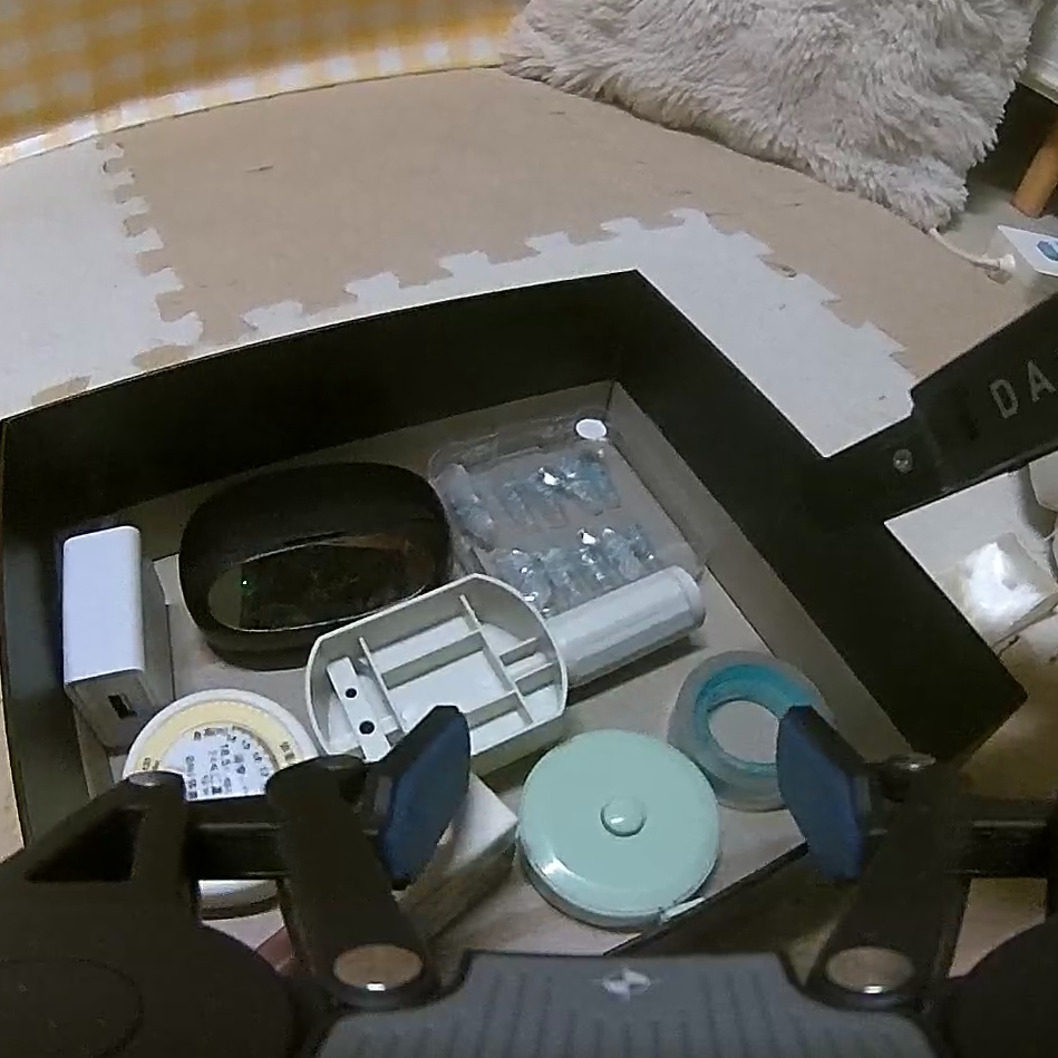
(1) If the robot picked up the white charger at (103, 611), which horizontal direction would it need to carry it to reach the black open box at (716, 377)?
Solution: Right
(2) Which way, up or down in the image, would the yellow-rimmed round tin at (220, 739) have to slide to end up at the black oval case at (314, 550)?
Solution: Up
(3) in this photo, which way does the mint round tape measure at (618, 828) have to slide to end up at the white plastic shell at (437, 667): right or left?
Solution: Left
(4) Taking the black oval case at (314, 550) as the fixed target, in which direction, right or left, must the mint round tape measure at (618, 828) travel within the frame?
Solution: Left
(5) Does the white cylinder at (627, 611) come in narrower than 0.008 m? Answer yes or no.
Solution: No
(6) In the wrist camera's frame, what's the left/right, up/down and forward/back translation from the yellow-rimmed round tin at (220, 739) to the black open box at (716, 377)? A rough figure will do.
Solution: Right 0.12 m / up 0.09 m / forward 0.06 m
